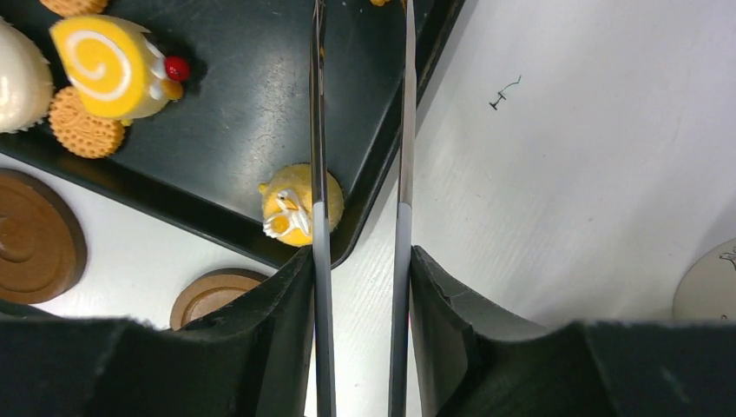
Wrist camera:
**If the end effector travels 10 centimeters straight along where it's pointed, does it stop short of the white round cake? Answer yes or no.**
yes

**Say whether the arm needs to shift left or right to align with the black tray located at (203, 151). Reply in plain English.**
Left, that's it.

**How far to the side of the end effector does the white round cake lie in centimetres? Reply in plain English.**
Probably 20.7 centimeters left.

**After going 5 centimeters forward, am I still short of the black tray? Answer yes or no.**
yes

